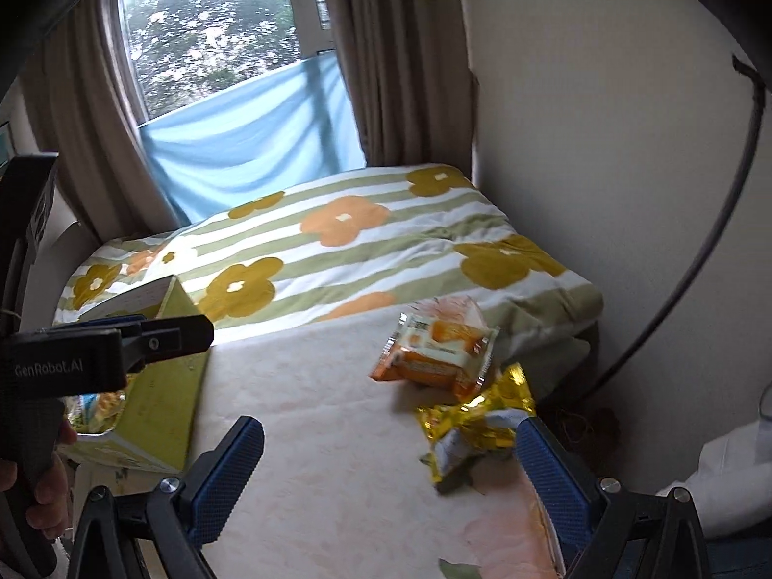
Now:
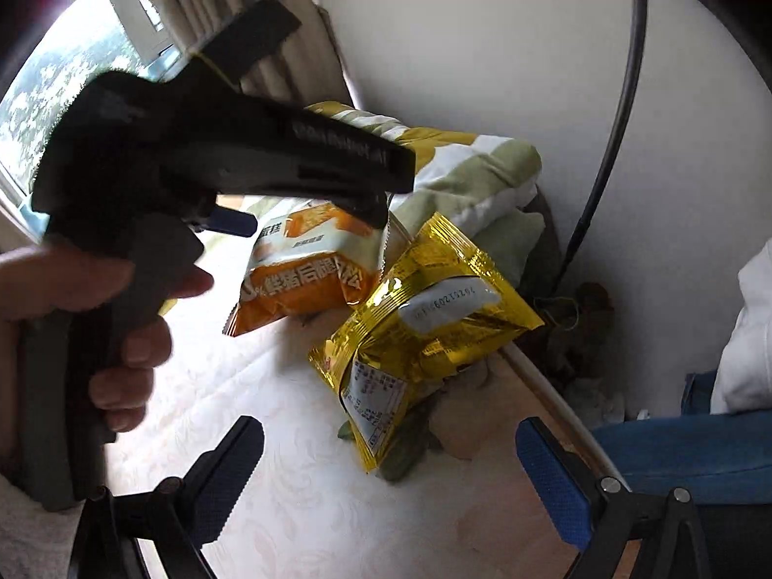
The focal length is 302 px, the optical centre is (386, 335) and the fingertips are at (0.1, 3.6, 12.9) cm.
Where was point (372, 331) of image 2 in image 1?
[469, 419]
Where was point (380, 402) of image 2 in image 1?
[456, 450]
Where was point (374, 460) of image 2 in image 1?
[440, 478]
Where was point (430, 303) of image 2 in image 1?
[500, 416]
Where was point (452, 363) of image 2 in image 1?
[496, 444]
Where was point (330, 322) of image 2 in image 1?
[436, 396]
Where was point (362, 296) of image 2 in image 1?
[464, 393]
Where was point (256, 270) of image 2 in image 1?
[409, 352]
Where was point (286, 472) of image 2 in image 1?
[380, 469]
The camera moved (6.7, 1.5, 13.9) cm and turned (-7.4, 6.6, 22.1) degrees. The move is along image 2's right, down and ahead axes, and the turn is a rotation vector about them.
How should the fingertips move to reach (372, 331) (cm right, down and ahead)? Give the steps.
In image 1: (469, 419)
Lens distortion: too large to triangulate
Depth ≈ 13.4 cm
Right of the camera = (x − centre x) × depth ÷ focal length = (372 − 386) × 13.4 ÷ 302 = -0.6 cm
Down from the camera = (y − centre y) × depth ÷ focal length = (331 − 335) × 13.4 ÷ 302 = -0.2 cm
From the fingertips = (right, down, depth) − fingertips = (-0.6, -0.2, 13.4) − (0.1, 3.6, 12.9) = (-0.7, -3.8, 0.5) cm
Between the fingers? no
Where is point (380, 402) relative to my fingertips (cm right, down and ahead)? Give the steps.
In image 1: (456, 450)
Lens distortion: too large to triangulate
Depth ≈ 14.0 cm
Right of the camera = (x − centre x) × depth ÷ focal length = (380 − 386) × 14.0 ÷ 302 = -0.3 cm
Down from the camera = (y − centre y) × depth ÷ focal length = (402 − 335) × 14.0 ÷ 302 = 3.1 cm
From the fingertips = (right, down, depth) − fingertips = (-0.3, 3.1, 14.0) − (0.1, 3.6, 12.9) = (-0.4, -0.5, 1.1) cm
Between the fingers? maybe
